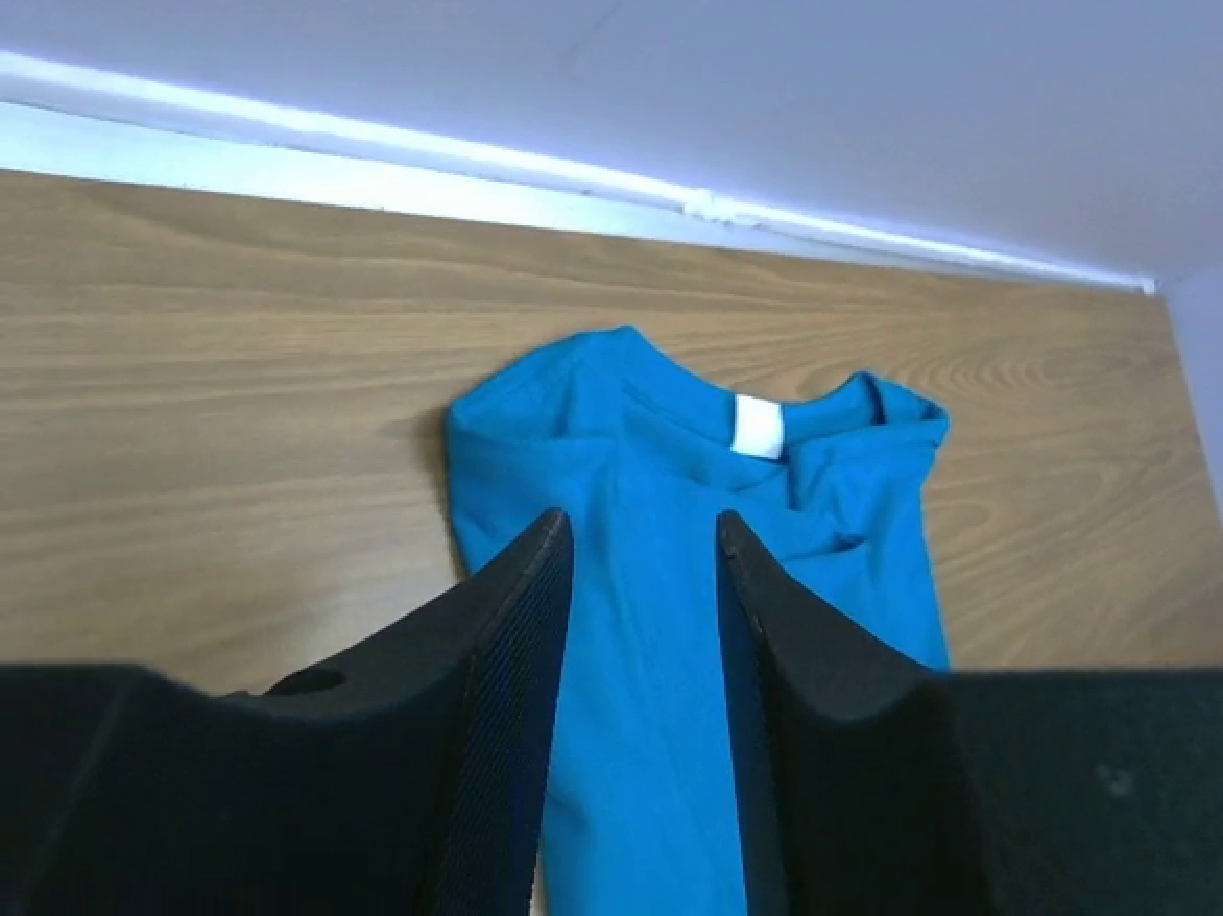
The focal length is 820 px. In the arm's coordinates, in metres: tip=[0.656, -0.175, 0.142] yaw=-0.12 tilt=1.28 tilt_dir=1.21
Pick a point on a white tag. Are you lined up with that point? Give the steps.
White tag: at (758, 430)
Where the gripper would land if lowered vertically: (398, 589)
Offset right in the picture ≈ 0.139 m
Offset up in the picture ≈ 0.074 m
Picture right, in the arm's axes = (cos(yaw), sin(yaw)) = (cos(-0.12), sin(-0.12)) = (0.993, -0.120)
Picture up, in the arm's axes = (-sin(yaw), cos(yaw)) = (0.120, 0.993)
Move = offset right · picture right + offset up · picture up = 0.139 · (0.993, -0.120) + 0.074 · (0.120, 0.993) = (0.147, 0.057) m
Goal = tip + move = (0.656, -0.175) + (0.147, 0.057) = (0.803, -0.118) m
Length of the move = √(0.147² + 0.057²) = 0.158 m
Lined up (within 0.02 m)? 0.158 ≥ 0.02, so no
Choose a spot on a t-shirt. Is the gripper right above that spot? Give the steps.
T-shirt: at (595, 426)
Where the gripper would land if lowered vertically: (398, 589)
Offset right in the picture ≈ 0.057 m
Offset up in the picture ≈ 0.057 m
Picture right, in the arm's axes = (cos(yaw), sin(yaw)) = (cos(-0.12), sin(-0.12)) = (0.993, -0.120)
Picture up, in the arm's axes = (-sin(yaw), cos(yaw)) = (0.120, 0.993)
Move = offset right · picture right + offset up · picture up = 0.057 · (0.993, -0.120) + 0.057 · (0.120, 0.993) = (0.063, 0.050) m
Goal = tip + move = (0.656, -0.175) + (0.063, 0.050) = (0.719, -0.125) m
Length of the move = √(0.063² + 0.050²) = 0.080 m
Lined up (within 0.02 m)? 0.080 ≥ 0.02, so no
